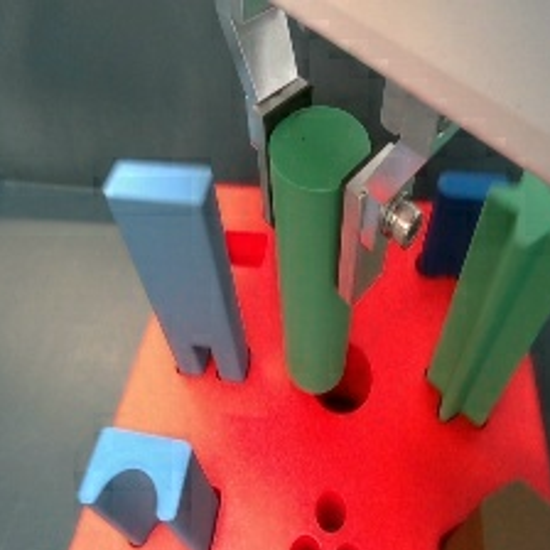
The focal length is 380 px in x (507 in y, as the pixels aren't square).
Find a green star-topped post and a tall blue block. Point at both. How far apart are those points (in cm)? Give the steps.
Green star-topped post: pixel (531, 241), depth ~ 12.5 cm
Tall blue block: pixel (165, 214), depth ~ 14.6 cm
Gap across the image ~ 12.8 cm
Depth gap = 14.6 - 12.5 = 2.1 cm
Straight-line distance = sqrt(gap across the image**2 + depth gap**2) = sqrt(12.8**2 + 2.1**2) = 13.0 cm
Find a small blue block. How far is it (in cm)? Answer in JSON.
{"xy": [460, 197], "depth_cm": 21.1}
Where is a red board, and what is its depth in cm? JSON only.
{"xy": [396, 480], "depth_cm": 19.2}
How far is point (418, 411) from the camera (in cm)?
20.9
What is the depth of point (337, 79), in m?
0.282
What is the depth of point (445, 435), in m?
0.202
